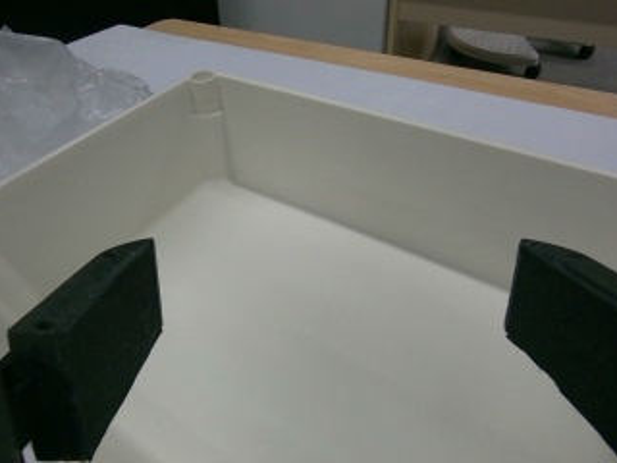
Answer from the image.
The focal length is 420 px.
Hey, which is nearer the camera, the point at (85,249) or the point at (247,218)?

the point at (85,249)

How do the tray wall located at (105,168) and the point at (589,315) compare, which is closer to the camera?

the point at (589,315)

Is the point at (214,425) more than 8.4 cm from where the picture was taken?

yep

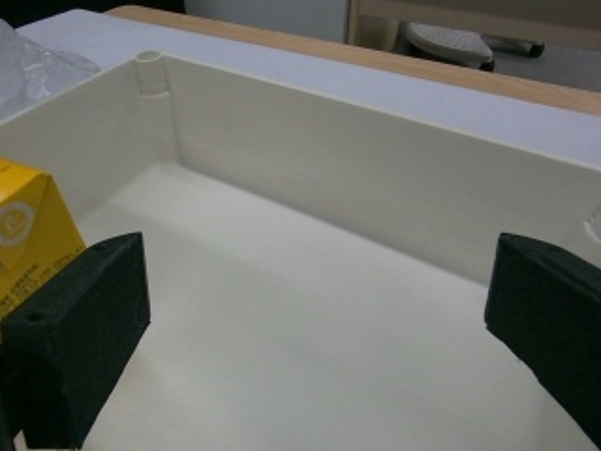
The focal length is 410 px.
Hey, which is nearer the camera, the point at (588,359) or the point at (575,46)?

the point at (588,359)

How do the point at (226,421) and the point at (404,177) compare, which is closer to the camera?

the point at (226,421)

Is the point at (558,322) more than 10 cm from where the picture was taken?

nope

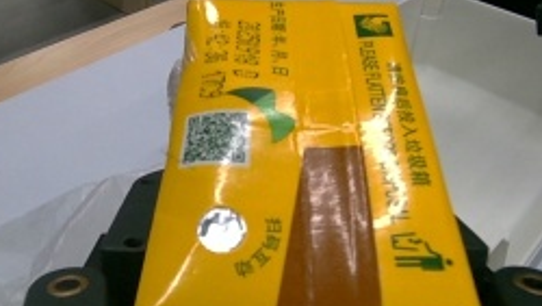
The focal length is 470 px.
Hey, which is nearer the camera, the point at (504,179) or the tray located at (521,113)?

the point at (504,179)

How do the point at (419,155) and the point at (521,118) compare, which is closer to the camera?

the point at (419,155)

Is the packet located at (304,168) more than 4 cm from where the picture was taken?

yep

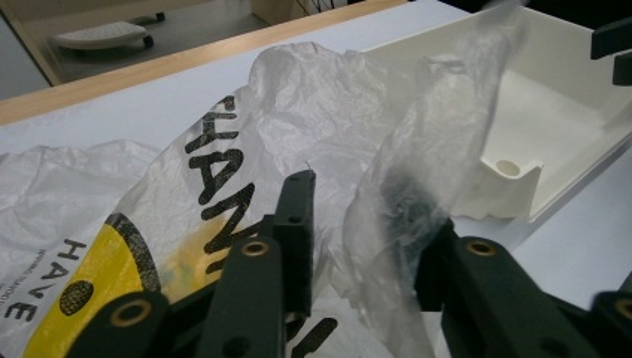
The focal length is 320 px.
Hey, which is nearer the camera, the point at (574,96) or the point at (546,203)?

the point at (546,203)

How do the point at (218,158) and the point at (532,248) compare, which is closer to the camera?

the point at (218,158)

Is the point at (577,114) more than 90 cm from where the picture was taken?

nope

